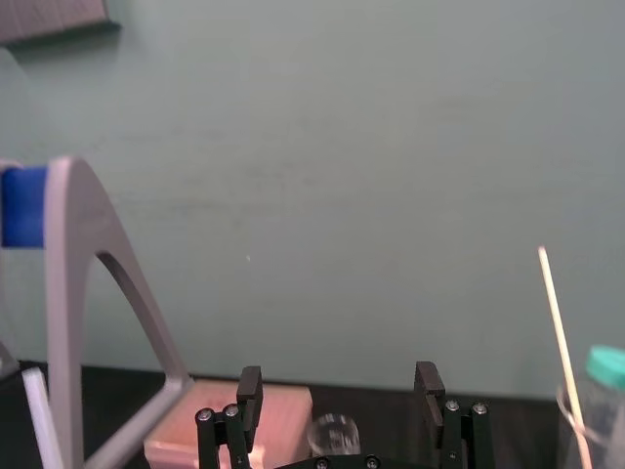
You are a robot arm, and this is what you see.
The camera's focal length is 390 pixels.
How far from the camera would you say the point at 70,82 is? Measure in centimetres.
70.8

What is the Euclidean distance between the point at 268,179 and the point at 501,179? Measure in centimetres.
38.0

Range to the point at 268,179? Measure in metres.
0.675

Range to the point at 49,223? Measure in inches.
11.6

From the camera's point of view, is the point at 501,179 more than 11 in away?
yes

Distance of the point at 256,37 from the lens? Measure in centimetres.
61.3

